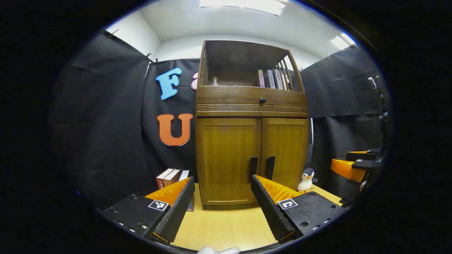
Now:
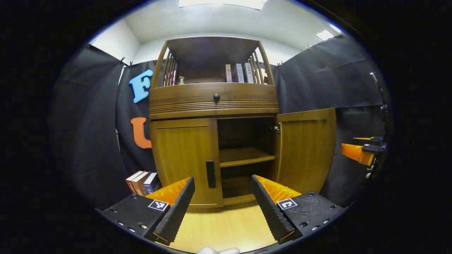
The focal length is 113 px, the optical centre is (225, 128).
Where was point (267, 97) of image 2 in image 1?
[300, 103]
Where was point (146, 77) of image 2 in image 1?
[174, 75]
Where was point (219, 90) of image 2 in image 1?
[263, 93]
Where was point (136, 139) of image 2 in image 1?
[161, 136]
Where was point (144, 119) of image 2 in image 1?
[172, 116]
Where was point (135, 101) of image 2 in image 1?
[162, 97]
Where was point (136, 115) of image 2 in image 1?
[163, 112]
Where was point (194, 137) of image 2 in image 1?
[240, 135]
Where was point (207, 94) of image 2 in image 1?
[254, 96]
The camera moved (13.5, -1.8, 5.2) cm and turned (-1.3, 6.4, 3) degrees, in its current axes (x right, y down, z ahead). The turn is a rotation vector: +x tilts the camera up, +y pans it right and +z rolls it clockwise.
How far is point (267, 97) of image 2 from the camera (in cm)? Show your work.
Match in image 1: (300, 103)
Lens distortion: too large to triangulate
Depth ≈ 45.8 cm
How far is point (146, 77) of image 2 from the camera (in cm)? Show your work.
Match in image 1: (174, 75)
Lens distortion: too large to triangulate
Depth ≈ 77.7 cm
